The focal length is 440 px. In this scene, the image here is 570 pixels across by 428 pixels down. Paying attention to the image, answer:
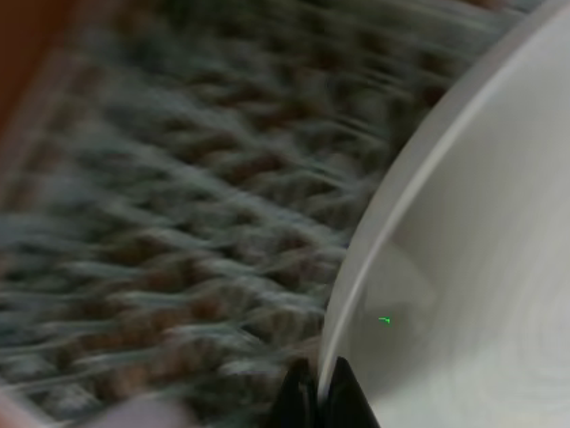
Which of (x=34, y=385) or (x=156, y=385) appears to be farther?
(x=34, y=385)

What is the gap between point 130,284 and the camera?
410 mm

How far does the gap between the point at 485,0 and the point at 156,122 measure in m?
0.31

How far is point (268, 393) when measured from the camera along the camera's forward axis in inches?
14.11

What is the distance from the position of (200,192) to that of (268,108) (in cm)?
10.0

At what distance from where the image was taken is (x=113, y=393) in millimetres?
391

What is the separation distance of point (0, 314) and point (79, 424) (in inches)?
4.85

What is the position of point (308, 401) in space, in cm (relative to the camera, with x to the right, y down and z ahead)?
(0.4, 3.1, 7.3)

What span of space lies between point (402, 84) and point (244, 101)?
145 millimetres

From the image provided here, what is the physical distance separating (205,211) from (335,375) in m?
0.34

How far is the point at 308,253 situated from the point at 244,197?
78 millimetres

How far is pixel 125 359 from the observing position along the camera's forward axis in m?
0.40

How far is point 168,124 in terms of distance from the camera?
1.429 feet

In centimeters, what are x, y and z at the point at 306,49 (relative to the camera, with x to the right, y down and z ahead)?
(2.0, -15.0, 40.6)

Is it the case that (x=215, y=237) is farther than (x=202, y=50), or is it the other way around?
(x=202, y=50)

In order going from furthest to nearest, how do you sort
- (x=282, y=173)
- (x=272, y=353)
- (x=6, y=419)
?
1. (x=6, y=419)
2. (x=282, y=173)
3. (x=272, y=353)

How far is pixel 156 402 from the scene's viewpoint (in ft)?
1.24

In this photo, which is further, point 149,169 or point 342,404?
point 149,169

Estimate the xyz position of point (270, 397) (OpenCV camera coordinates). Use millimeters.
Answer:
(-11, 149, 357)

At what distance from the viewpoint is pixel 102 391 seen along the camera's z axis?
1.293ft

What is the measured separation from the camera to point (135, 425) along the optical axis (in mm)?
378

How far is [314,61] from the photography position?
1.326 ft

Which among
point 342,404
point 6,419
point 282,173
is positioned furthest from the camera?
point 6,419
